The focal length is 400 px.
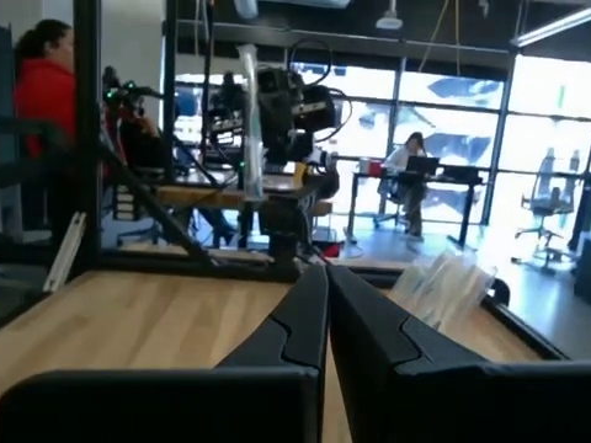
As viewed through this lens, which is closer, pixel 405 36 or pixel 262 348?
pixel 262 348

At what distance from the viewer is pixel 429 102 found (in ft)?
13.796

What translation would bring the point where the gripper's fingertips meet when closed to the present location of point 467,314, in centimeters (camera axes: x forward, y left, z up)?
(22.2, -13.2, -6.0)

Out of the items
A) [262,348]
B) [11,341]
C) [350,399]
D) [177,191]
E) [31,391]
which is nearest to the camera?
[31,391]

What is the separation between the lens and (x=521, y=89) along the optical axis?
4.062 meters

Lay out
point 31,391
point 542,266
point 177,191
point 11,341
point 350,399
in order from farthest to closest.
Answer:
1. point 542,266
2. point 177,191
3. point 11,341
4. point 350,399
5. point 31,391

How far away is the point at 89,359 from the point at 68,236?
306 millimetres

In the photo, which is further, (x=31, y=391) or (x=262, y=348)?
(x=262, y=348)

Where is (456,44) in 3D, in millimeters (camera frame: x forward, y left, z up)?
(3992, -1622, 1783)

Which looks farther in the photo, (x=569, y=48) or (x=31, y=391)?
(x=569, y=48)

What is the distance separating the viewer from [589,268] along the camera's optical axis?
302.4cm

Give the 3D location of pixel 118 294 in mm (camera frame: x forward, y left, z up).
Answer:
(636, 281, -117)

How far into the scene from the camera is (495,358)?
0.534 meters

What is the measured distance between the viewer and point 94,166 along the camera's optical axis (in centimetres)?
69.3

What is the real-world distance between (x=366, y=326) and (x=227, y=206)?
5.453ft

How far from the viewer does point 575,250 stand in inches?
142.84

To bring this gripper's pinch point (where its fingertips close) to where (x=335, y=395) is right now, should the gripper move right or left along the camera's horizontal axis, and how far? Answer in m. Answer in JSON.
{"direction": "right", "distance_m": 0.033}

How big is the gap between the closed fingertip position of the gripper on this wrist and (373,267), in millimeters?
725

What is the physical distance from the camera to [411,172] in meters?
3.792

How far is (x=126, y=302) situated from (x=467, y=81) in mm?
4383

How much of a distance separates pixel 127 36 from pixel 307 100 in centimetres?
344.4

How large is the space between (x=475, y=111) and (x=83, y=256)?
14.261 ft

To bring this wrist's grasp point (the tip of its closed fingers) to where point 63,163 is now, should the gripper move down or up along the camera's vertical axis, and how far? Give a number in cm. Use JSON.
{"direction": "up", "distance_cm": 12.0}

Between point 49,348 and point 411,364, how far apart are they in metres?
0.531

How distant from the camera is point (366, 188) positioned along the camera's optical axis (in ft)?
13.311

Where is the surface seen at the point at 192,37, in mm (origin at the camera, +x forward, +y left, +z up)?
(3490, 904, 1621)

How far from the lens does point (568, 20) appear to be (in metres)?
3.513
